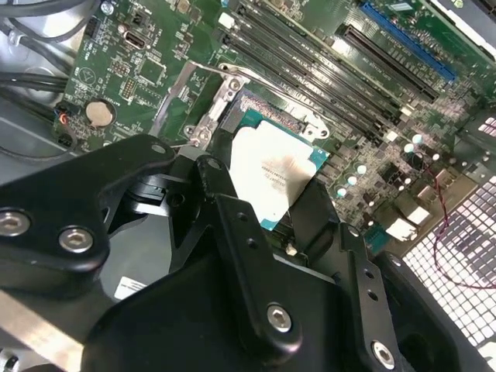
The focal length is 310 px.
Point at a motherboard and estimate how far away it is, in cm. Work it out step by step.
Position in the image: (377, 81)
Opposite edges: (87, 26), (455, 133)
Size in the image = sqrt((455 - 87)^2 + (133 - 26)^2) = 383 px
True size ≈ 29.7 cm
Depth = focal length * true size / size in the image = 310 * 29.7 / 383 = 24.0 cm
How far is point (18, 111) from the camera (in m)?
0.251
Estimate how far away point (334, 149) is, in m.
0.261
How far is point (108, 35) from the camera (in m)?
0.217
